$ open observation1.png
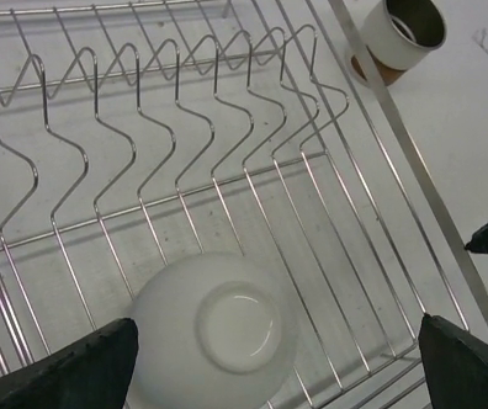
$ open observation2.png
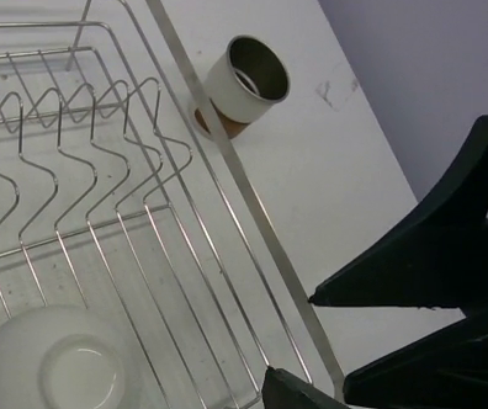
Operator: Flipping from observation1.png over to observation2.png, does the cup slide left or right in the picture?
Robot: Left
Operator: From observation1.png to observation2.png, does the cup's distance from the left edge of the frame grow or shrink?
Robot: Shrink
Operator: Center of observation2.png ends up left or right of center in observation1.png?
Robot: Right
